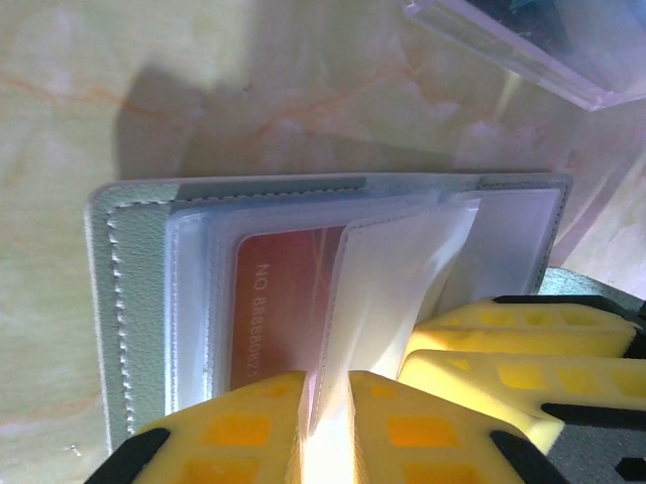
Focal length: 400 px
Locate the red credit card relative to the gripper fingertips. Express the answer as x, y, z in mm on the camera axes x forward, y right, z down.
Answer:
(-10, -11, -14)
